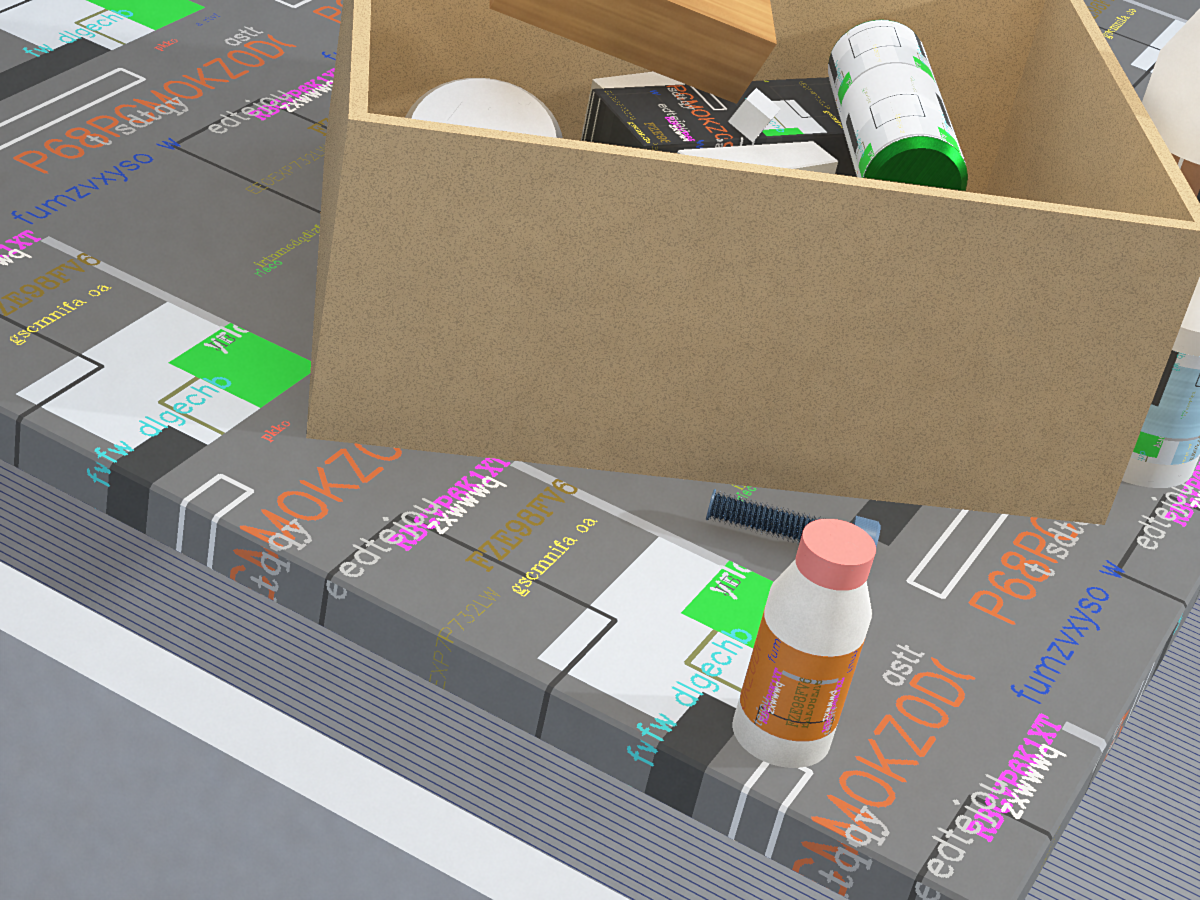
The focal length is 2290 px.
(1) The cube near x=754, y=115 is how far from the camera?
Solution: 118.7 centimetres
(2) The surface at x=49, y=215 is how far from the camera?
Solution: 120.7 centimetres
(3) The bottle near x=807, y=647 is how far from the camera?
Solution: 91.9 centimetres
(4) The surface at x=819, y=239 is how far from the camera?
Solution: 104.1 centimetres
(5) The can near x=894, y=108 is how far from the camera?
Solution: 114.9 centimetres
(6) The surface at x=0, y=31 is how far from the camera?
Solution: 136.9 centimetres
